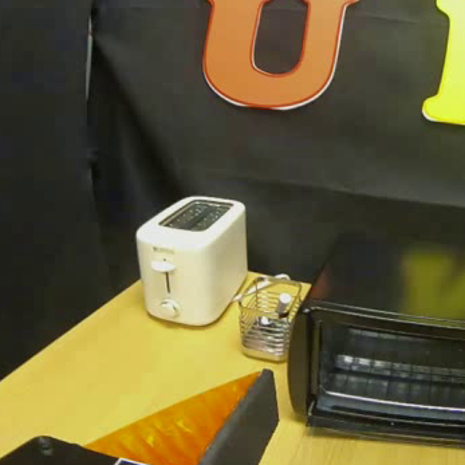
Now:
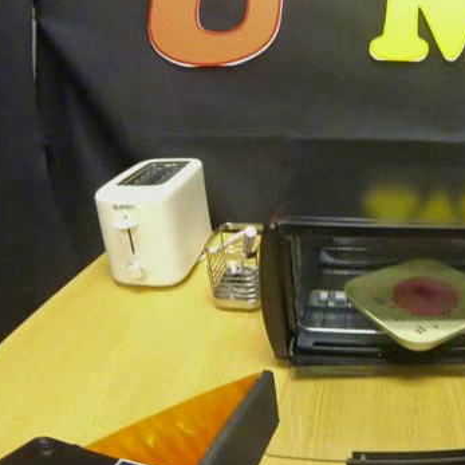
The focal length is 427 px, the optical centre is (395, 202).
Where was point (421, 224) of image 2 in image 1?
[447, 322]
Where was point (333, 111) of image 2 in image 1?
[381, 166]
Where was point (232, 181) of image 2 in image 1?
[273, 228]
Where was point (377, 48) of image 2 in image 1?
[430, 108]
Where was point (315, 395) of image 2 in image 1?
[325, 452]
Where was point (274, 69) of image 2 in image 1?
[325, 117]
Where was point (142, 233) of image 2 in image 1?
[179, 275]
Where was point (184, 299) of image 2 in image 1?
[213, 341]
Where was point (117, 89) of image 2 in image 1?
[168, 118]
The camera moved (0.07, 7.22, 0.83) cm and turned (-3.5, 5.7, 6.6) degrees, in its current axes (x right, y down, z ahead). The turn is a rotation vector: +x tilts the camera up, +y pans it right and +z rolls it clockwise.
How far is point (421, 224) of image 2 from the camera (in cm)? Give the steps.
In image 1: (447, 322)
Lens distortion: too large to triangulate
Estimated depth ≈ 36.3 cm
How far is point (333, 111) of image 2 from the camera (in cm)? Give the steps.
In image 1: (381, 166)
Lens distortion: too large to triangulate
Estimated depth ≈ 73.8 cm
